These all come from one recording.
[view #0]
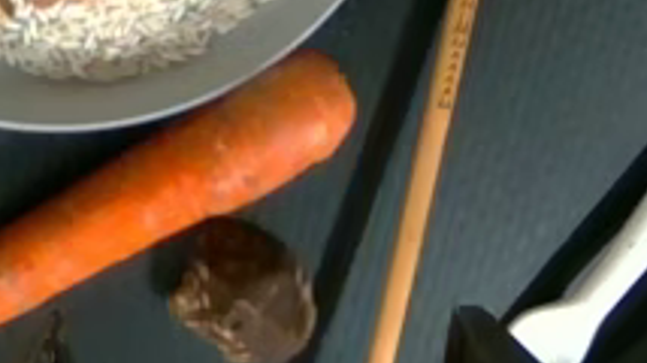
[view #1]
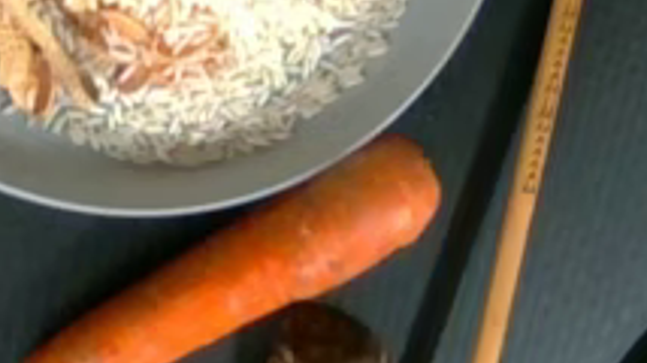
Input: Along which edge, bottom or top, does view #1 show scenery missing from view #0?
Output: top
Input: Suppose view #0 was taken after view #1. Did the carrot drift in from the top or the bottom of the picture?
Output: the bottom
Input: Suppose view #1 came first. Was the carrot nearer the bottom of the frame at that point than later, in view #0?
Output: yes
